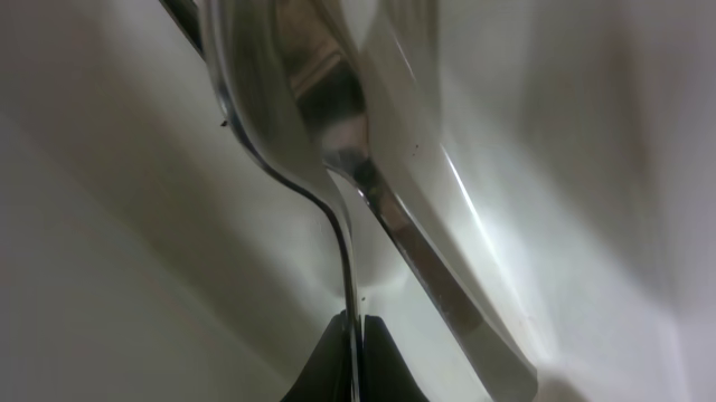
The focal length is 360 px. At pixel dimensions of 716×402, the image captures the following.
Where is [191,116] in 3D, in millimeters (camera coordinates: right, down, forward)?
(-36, -18, 80)

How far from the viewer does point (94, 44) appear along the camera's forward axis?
0.07 metres

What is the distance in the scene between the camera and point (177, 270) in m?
0.09

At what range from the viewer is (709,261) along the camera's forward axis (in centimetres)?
14.1

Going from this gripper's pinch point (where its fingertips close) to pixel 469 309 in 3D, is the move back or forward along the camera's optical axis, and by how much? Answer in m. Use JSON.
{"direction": "forward", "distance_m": 0.025}

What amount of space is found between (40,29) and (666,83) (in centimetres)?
15.8

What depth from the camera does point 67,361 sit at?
0.299ft

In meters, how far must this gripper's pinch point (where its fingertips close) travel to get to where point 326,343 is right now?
0.02

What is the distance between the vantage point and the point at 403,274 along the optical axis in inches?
4.28

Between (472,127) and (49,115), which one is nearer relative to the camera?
(49,115)

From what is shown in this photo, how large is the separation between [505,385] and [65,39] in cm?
16.5

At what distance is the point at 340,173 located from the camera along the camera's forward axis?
9.5 cm

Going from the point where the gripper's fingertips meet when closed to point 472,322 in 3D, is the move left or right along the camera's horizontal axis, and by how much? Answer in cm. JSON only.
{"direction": "right", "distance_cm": 4.0}

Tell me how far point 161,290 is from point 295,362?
44mm

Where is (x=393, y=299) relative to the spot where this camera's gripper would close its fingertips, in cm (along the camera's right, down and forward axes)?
(1.2, -0.4, 1.6)

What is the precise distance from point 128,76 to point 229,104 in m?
0.02

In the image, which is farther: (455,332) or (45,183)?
(455,332)

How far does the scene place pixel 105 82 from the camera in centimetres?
7.3

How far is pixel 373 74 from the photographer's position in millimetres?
88

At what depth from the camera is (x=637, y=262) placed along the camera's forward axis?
0.433ft

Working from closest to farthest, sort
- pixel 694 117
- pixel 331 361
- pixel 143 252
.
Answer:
pixel 331 361
pixel 143 252
pixel 694 117

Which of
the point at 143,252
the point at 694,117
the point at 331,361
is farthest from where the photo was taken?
the point at 694,117

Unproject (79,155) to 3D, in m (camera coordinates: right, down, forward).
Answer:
(-0.059, -0.009, 0.077)

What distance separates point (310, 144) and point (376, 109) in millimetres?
19

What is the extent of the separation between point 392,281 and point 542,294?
0.189ft

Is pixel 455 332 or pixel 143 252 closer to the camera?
pixel 143 252

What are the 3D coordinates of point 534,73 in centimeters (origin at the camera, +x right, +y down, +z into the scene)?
(4.8, -3.4, 9.7)
